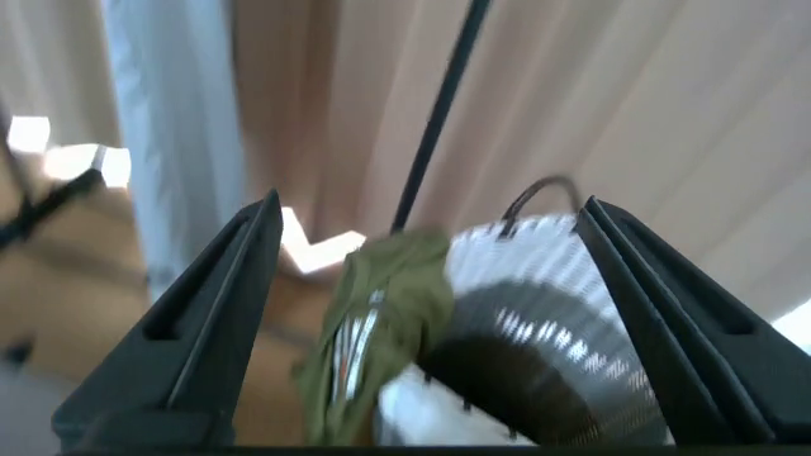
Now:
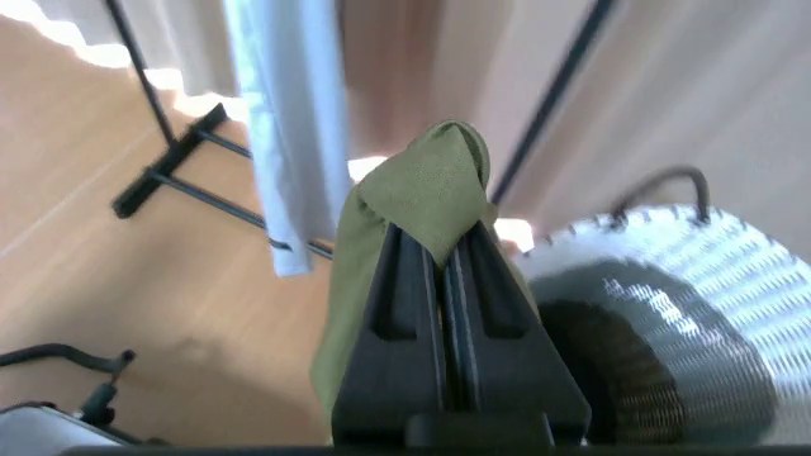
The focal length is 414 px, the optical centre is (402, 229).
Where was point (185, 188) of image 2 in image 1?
[45, 248]
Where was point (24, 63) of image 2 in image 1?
out of view
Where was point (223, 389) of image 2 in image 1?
out of view
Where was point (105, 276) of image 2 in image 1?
out of view
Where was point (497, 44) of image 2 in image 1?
[394, 89]
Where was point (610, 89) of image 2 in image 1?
[497, 128]
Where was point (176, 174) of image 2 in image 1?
[33, 232]
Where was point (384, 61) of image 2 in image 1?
[284, 105]
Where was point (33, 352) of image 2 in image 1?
out of view
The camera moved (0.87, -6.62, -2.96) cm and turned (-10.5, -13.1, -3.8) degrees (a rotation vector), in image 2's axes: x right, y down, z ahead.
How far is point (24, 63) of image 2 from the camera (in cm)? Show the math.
Same point in image 1: out of view, so can't triangulate
Depth by eye ≈ 105.5 cm
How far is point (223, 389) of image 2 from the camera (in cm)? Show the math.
Same point in image 1: out of view, so can't triangulate
Depth by eye ≈ 75.6 cm
